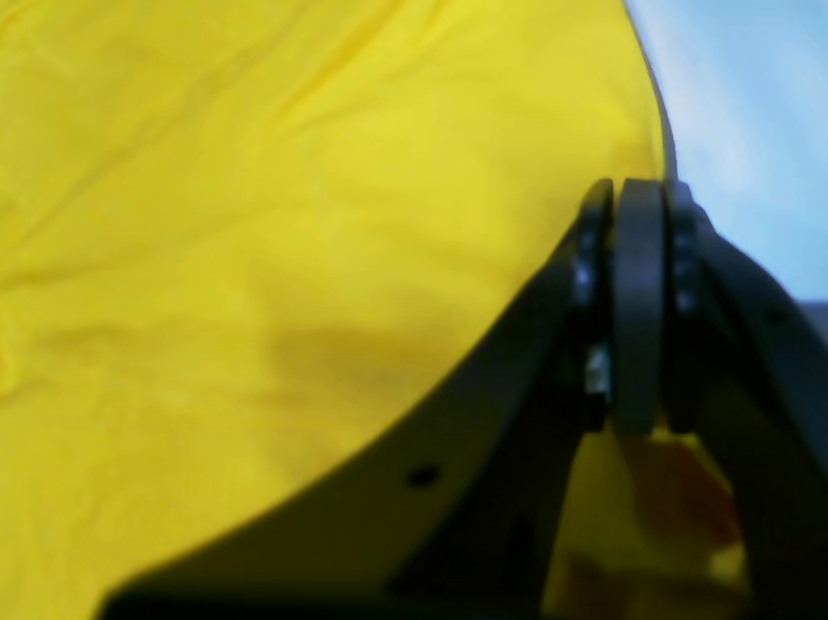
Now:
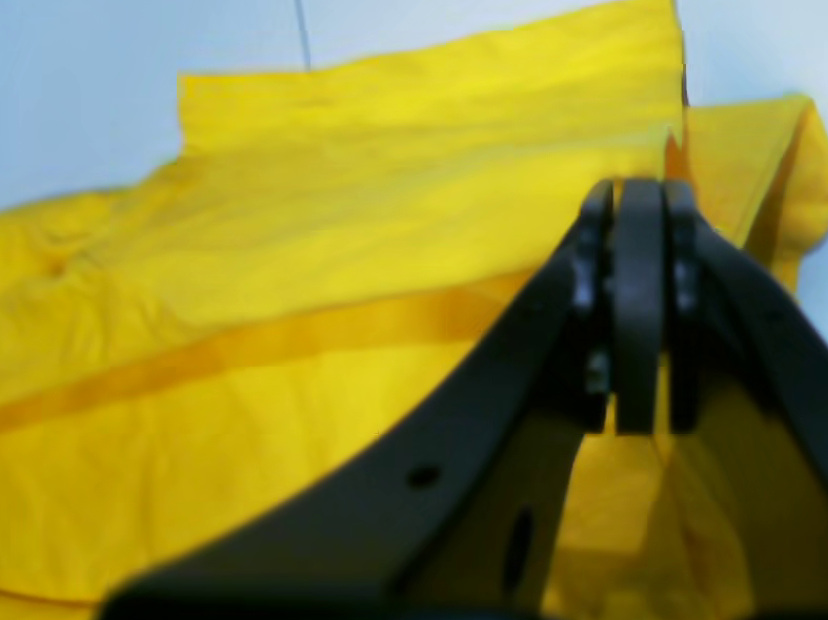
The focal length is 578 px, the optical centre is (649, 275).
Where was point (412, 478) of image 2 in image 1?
on the gripper
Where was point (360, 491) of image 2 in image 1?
on the gripper
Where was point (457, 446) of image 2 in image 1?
on the gripper
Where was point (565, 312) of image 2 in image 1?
on the gripper
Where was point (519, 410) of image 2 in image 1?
on the gripper
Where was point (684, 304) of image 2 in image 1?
on the gripper
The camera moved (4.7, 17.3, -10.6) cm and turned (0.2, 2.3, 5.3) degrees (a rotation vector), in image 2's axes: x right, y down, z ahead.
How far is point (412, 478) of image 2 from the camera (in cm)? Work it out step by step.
Same point in image 1: it moves with the camera, so can't triangulate
Depth ~ 5.8 cm
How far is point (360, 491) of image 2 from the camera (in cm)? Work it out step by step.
Same point in image 1: it moves with the camera, so can't triangulate
Depth ~ 5.6 cm
